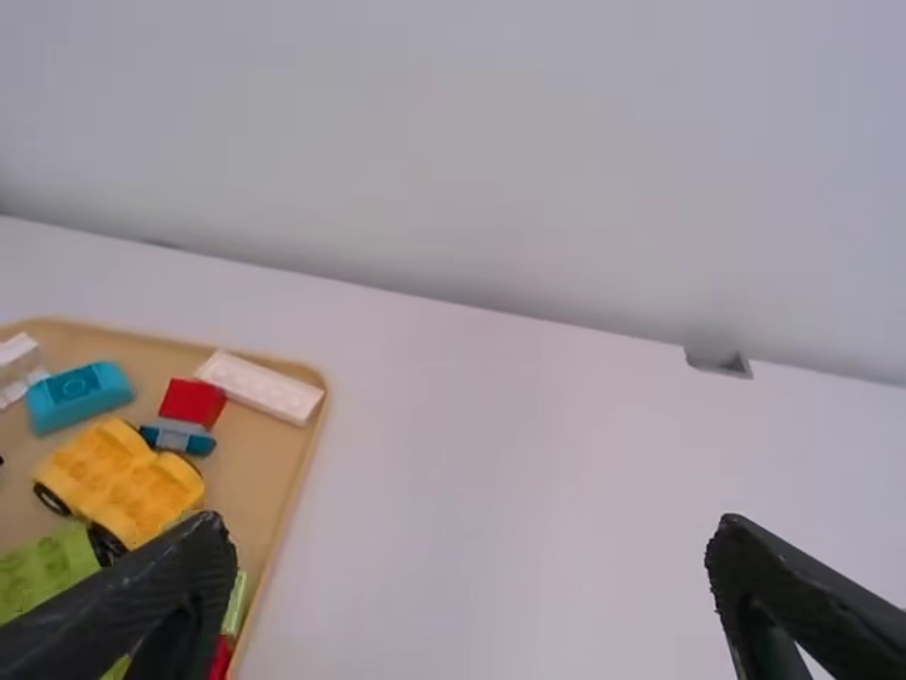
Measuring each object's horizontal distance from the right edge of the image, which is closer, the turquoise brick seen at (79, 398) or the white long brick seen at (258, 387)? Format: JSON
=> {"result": "the white long brick"}
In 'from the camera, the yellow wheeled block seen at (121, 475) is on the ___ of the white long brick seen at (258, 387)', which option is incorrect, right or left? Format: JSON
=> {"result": "right"}
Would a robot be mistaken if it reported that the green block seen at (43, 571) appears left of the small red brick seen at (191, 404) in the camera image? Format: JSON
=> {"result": "no"}
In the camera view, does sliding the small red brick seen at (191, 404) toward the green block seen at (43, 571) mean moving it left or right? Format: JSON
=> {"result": "left"}
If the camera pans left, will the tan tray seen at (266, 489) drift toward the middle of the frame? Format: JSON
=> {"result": "yes"}
